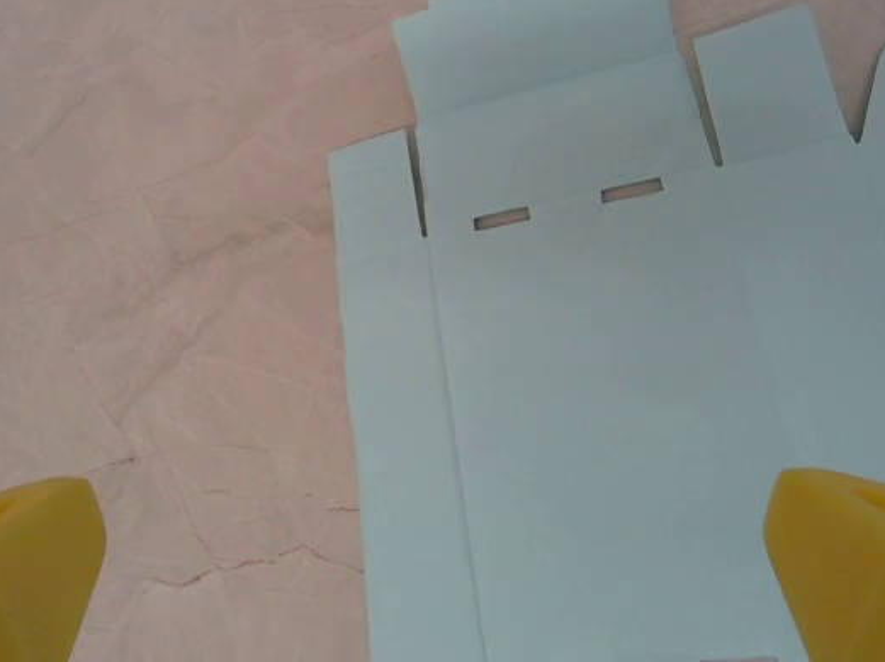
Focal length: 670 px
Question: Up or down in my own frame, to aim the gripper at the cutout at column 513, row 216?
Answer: down

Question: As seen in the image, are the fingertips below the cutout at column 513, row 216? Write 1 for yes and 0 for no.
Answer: 1

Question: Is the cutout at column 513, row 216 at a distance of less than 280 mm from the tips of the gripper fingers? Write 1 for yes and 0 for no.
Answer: 1

